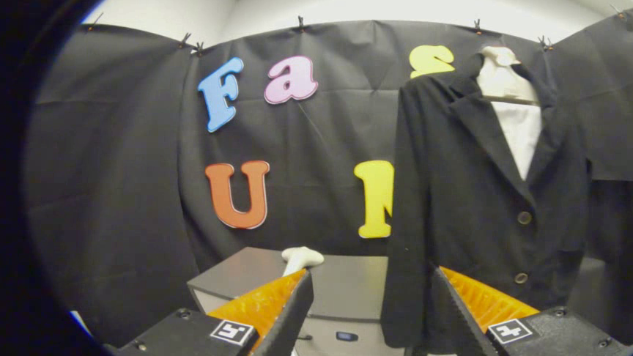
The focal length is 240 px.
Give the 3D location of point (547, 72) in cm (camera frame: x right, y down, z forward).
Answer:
(97.9, -58.0, 55.0)

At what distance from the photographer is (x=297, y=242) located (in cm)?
86.4

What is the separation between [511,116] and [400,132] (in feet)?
0.655

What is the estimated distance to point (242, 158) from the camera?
0.912 m

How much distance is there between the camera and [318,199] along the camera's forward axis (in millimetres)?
838

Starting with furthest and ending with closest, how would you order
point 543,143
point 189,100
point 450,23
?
point 189,100
point 450,23
point 543,143

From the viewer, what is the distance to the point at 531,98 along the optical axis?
0.883 ft

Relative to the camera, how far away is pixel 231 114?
911 millimetres

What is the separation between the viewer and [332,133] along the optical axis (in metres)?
0.816

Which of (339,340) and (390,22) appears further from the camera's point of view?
(390,22)

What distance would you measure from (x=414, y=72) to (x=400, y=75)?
0.056 m

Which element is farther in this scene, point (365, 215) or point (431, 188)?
point (365, 215)

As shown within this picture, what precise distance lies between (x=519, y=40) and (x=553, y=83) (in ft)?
0.961

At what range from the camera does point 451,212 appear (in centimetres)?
30.2

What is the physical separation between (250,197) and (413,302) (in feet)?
2.457

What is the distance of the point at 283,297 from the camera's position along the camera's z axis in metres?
0.109

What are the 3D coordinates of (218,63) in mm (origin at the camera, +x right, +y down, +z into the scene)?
(-519, -618, 943)

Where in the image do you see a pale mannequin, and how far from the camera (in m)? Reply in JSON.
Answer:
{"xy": [508, 89], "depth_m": 0.291}
